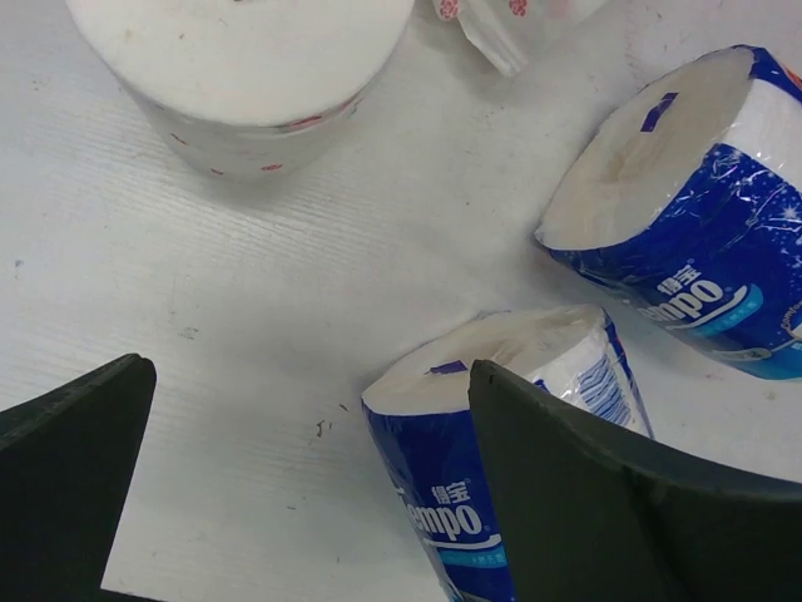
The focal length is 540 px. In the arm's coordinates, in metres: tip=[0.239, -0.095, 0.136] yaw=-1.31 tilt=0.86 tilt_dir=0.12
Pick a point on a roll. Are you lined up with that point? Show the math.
Roll: at (703, 213)
Going straight down, the gripper lands at: (278, 331)
Gap right in the picture ≈ 0.148 m
Gap up in the picture ≈ 0.051 m
Picture right, in the arm's axes = (cos(yaw), sin(yaw)) = (cos(-1.31), sin(-1.31)) = (0.258, -0.966)
Picture up, in the arm's axes = (-sin(yaw), cos(yaw)) = (0.966, 0.258)
Move = gap right · picture right + gap up · picture up = 0.148 · (0.258, -0.966) + 0.051 · (0.966, 0.258) = (0.087, -0.130) m
Goal = tip + move = (0.239, -0.095) + (0.087, -0.130) = (0.326, -0.225) m
Length of the move = √(0.087² + (-0.130)²) = 0.156 m
Lined up (within 0.02 m)? 0.156 ≥ 0.02, so no
